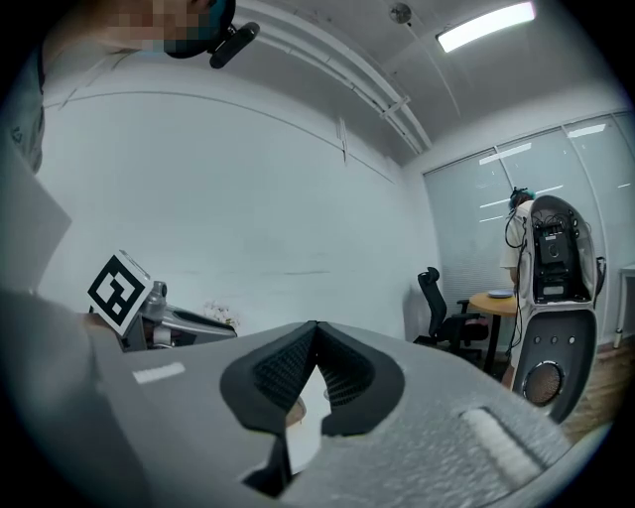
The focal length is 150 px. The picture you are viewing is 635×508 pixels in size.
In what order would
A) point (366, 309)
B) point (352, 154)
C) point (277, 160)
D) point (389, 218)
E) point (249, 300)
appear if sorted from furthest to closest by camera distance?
point (389, 218), point (352, 154), point (366, 309), point (277, 160), point (249, 300)

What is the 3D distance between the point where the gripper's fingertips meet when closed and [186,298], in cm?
67.3

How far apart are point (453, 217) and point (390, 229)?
0.942 metres

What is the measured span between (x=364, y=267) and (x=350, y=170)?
0.851 meters

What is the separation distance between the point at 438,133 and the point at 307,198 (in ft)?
7.610

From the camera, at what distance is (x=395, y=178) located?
5.813 feet

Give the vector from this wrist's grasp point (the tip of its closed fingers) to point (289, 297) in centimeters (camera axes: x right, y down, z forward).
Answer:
(-14.4, 18.7, 64.7)

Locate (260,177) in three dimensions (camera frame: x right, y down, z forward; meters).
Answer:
(-0.321, -0.412, 0.754)

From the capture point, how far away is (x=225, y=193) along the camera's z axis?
641 mm

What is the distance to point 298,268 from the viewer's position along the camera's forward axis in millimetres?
811

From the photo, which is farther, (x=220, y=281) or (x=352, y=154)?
(x=352, y=154)

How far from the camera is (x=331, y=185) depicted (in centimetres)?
105.3

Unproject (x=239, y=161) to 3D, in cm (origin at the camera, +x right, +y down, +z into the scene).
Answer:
(-42.9, -49.1, 69.3)

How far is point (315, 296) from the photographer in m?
0.842

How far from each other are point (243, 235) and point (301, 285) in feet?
1.290

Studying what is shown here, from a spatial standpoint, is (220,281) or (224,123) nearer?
(220,281)

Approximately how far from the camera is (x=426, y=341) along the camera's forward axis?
151.6 centimetres

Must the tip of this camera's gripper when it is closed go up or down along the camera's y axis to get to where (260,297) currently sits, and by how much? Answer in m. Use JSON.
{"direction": "down", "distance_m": 0.166}

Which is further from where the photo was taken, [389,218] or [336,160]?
[389,218]

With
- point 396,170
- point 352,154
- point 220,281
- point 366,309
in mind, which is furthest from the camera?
point 396,170

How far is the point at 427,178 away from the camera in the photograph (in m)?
1.698

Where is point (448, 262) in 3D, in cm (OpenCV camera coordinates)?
(159.6, 13.8, 148.9)

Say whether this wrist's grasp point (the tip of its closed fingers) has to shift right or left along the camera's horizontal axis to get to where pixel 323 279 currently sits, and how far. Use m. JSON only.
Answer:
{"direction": "right", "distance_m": 0.042}

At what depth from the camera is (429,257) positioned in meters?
1.671

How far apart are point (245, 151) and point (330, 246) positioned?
775 millimetres

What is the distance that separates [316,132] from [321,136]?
2.38 inches

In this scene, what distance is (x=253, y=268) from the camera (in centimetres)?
67.6
